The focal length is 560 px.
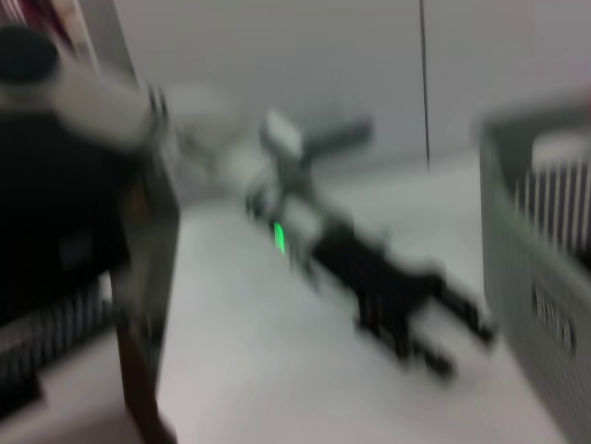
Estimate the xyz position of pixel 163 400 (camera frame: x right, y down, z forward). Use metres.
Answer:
(-0.116, 0.158, 0.503)

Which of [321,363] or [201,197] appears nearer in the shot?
[321,363]

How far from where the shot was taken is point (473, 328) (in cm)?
45.6

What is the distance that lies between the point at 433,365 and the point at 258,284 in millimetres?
229

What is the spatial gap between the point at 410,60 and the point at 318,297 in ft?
1.34

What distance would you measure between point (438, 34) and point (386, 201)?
0.26 meters

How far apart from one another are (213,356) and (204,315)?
64 mm

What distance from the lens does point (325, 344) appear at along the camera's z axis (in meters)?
0.52

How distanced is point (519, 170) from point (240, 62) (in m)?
0.44

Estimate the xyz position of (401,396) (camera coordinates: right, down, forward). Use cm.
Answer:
(8.6, 14.2, 45.8)

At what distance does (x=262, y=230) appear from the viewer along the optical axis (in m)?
0.71

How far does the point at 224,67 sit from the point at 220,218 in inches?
8.78

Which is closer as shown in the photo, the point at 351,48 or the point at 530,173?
the point at 530,173

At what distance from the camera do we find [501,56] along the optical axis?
2.655ft

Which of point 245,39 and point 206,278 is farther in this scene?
point 245,39

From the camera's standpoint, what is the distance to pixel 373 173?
0.79 metres

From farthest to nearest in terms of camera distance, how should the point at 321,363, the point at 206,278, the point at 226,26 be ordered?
the point at 226,26 → the point at 206,278 → the point at 321,363

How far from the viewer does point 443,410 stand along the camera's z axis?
440 millimetres

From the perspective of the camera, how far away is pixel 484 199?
482 millimetres

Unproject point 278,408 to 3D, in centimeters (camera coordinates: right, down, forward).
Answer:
(-1.4, 15.5, 47.0)

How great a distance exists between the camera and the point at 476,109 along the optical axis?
85.4 cm

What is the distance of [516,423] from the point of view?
420mm

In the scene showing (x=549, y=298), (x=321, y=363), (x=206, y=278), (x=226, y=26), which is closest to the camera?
(x=549, y=298)
